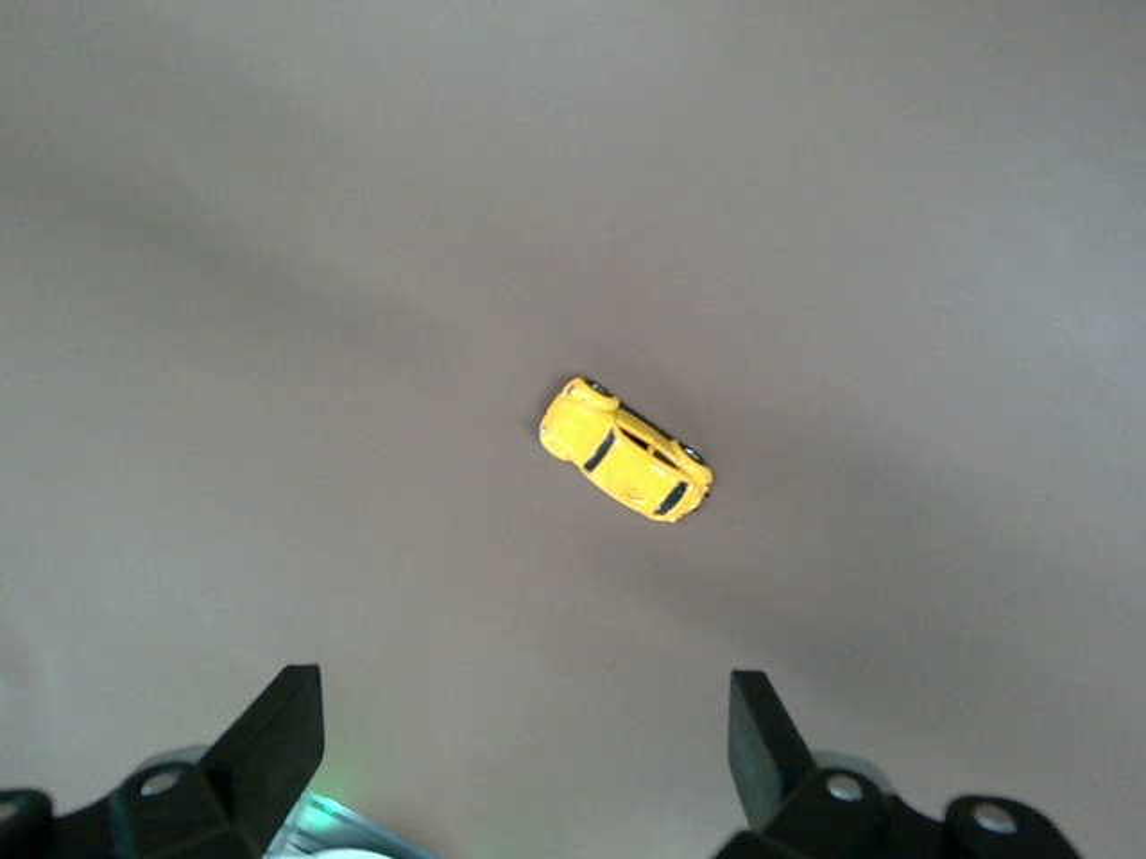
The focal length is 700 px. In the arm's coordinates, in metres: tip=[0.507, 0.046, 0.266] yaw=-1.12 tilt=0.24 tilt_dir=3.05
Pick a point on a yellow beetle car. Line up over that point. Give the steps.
Yellow beetle car: at (591, 430)
Spot straight below the gripper: (607, 400)
Error right in the image ≈ -0.008 m
Error up in the image ≈ -0.015 m
Image right, in the arm's axes = (cos(yaw), sin(yaw)) = (cos(-1.12), sin(-1.12)) = (0.436, -0.900)
Image up, in the arm's axes = (-sin(yaw), cos(yaw)) = (0.900, 0.436)
Move = error right × image right + error up × image up = -0.008 × (0.436, -0.900) + (-0.015) × (0.900, 0.436) = (-0.017, 0.001) m
Target = tip + move = (0.507, 0.046) + (-0.017, 0.001) = (0.490, 0.047) m
Distance to move = √((-0.017)² + 0.001²) = 0.017 m
Lined up already (within 0.02 m)? 0.017 < 0.02, so yes
